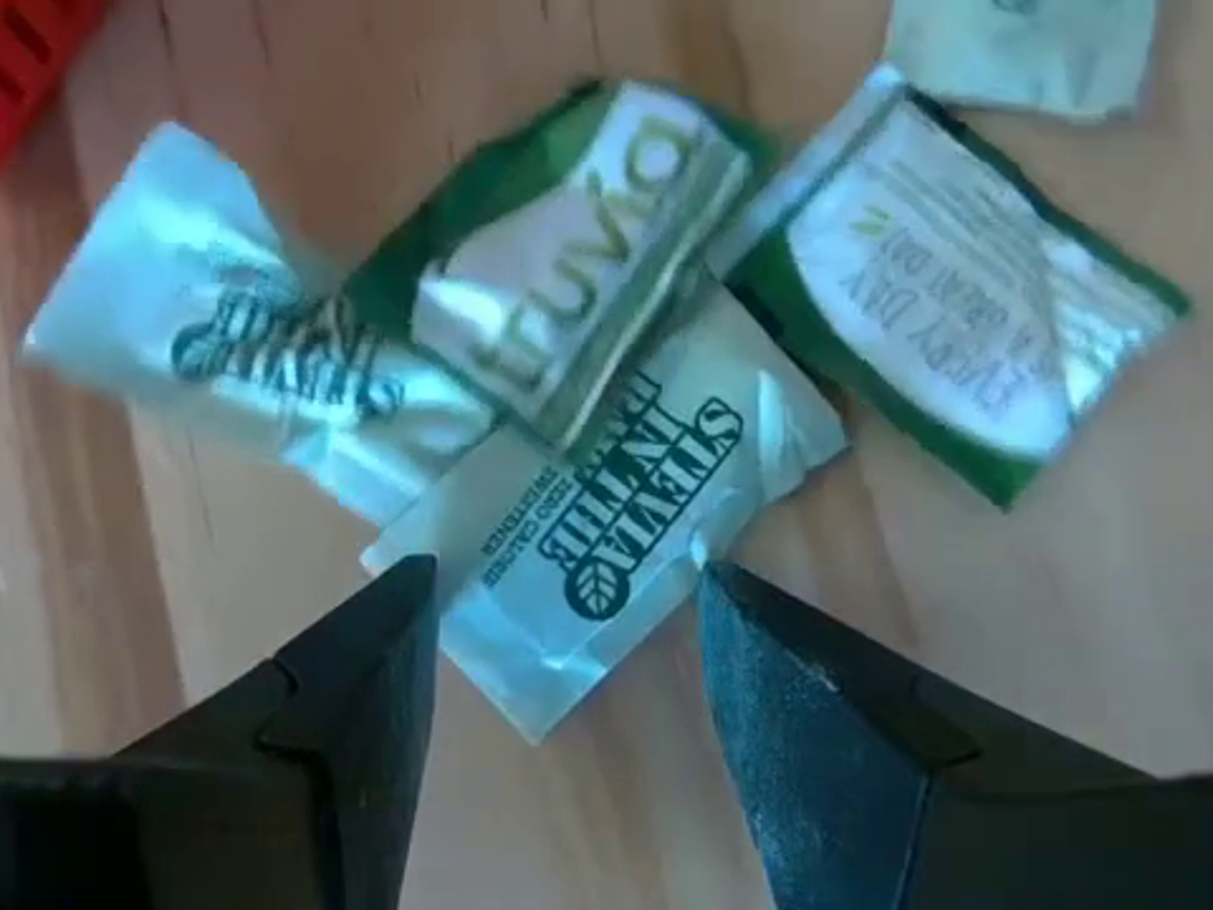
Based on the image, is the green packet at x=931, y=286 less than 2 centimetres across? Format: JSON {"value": false}
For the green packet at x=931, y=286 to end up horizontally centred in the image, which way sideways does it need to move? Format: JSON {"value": "left"}
